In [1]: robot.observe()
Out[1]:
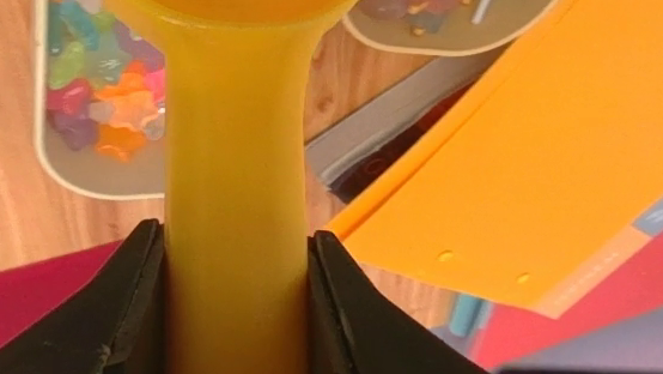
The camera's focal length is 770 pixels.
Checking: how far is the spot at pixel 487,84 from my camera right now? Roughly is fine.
The distance between the lens and the spot at pixel 487,84 is 14 inches.
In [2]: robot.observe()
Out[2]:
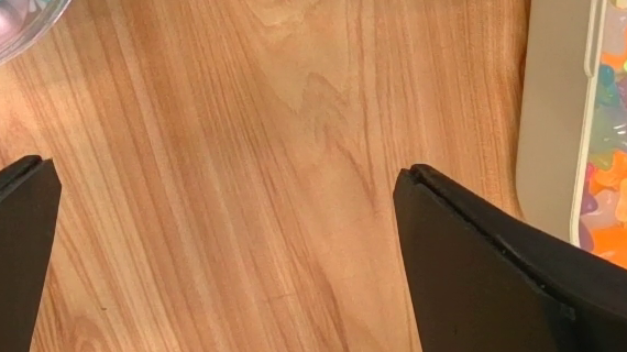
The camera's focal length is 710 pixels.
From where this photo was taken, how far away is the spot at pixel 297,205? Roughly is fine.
The camera depth at the spot at pixel 297,205 is 10 inches.
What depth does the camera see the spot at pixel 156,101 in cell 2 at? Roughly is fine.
The spot at pixel 156,101 in cell 2 has a depth from the camera of 9 inches.
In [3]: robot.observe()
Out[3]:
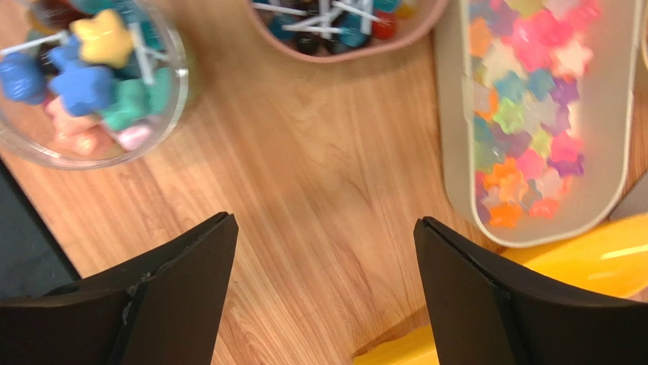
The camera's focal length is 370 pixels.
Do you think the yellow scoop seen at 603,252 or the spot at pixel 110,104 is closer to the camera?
Of the yellow scoop seen at 603,252 and the spot at pixel 110,104, the camera is closer to the spot at pixel 110,104.
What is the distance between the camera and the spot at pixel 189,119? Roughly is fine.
The camera is separated from the spot at pixel 189,119 by 9 inches.
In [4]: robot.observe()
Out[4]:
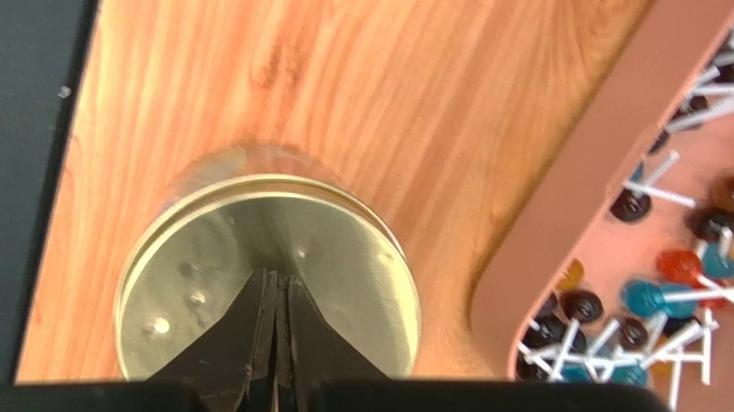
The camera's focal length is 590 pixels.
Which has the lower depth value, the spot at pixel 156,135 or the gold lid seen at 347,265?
From the camera's viewpoint, the closer of the spot at pixel 156,135 and the gold lid seen at 347,265 is the gold lid seen at 347,265.
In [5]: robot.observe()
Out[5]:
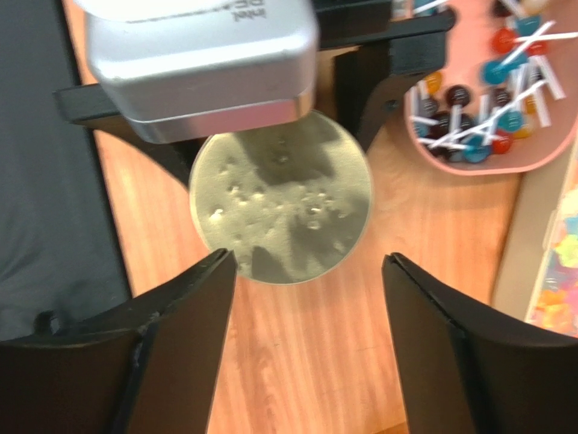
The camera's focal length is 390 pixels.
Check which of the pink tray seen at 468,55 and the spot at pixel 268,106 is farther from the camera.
In this photo, of the pink tray seen at 468,55 and the spot at pixel 268,106, the more distant one is the pink tray seen at 468,55.
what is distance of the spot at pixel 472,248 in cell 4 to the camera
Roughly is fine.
The distance from the camera to the spot at pixel 472,248 in cell 4 comes out to 9 inches.
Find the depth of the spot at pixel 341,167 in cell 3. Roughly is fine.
The camera depth at the spot at pixel 341,167 in cell 3 is 9 inches.
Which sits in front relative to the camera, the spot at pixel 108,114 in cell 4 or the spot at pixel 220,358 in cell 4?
Measured from the camera, the closer of the spot at pixel 108,114 in cell 4 and the spot at pixel 220,358 in cell 4 is the spot at pixel 220,358 in cell 4.
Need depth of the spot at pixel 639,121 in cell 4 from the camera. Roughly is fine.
Seen from the camera, the spot at pixel 639,121 in cell 4 lies at a depth of 8 inches.
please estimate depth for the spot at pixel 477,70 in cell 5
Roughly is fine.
Measured from the camera, the spot at pixel 477,70 in cell 5 is 9 inches away.
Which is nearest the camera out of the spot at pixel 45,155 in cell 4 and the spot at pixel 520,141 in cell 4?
Looking at the spot at pixel 45,155 in cell 4 and the spot at pixel 520,141 in cell 4, what sits nearer the lens is the spot at pixel 45,155 in cell 4.
